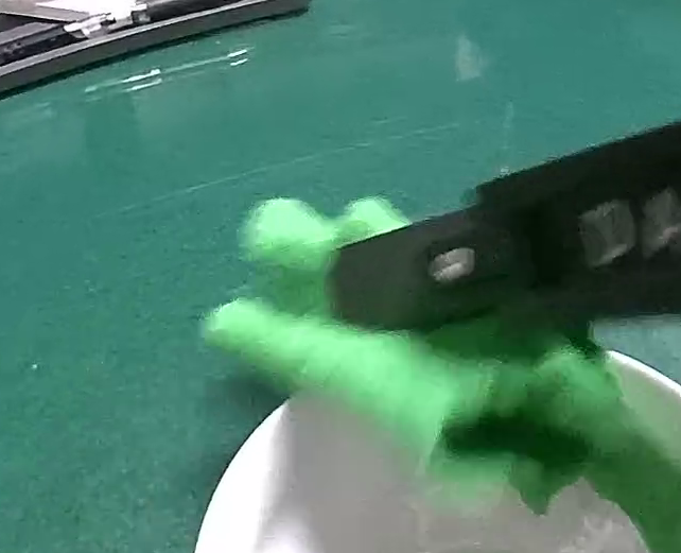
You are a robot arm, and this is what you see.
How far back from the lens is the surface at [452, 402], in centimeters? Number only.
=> 13.1
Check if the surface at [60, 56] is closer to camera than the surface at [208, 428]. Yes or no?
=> no
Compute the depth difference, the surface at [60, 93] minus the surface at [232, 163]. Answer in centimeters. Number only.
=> 5.2
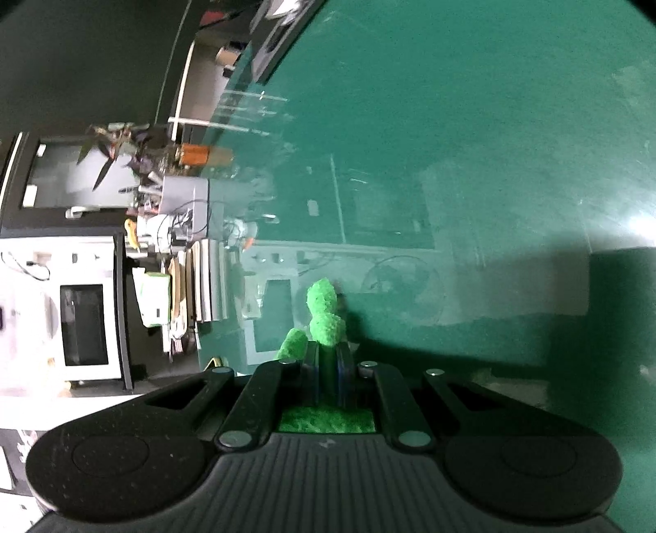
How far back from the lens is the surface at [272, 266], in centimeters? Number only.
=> 28.5
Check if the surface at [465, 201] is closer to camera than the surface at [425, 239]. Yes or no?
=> yes
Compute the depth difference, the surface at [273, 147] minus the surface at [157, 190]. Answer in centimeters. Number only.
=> -20.5
